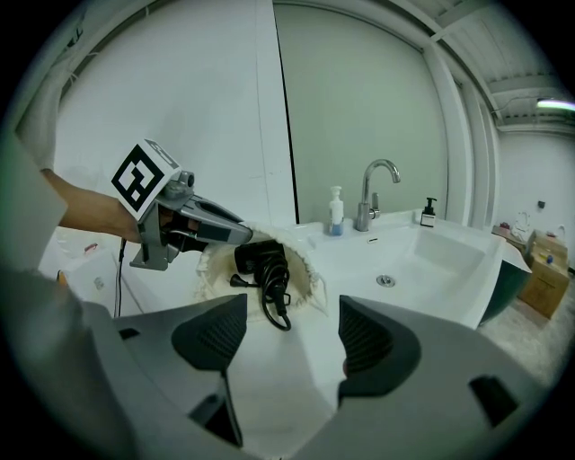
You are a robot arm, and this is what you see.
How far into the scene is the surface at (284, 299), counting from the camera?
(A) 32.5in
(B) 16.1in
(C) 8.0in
C
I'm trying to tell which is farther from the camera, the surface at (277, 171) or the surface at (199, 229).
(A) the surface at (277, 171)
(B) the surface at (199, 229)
A
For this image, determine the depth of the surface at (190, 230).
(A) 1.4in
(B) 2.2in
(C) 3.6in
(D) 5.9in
D
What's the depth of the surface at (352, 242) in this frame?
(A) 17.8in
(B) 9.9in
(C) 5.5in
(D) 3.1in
A
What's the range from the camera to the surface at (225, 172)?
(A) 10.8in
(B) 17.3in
B
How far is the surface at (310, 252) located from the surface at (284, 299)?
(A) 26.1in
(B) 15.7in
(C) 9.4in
C
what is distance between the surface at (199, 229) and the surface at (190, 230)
0.6in
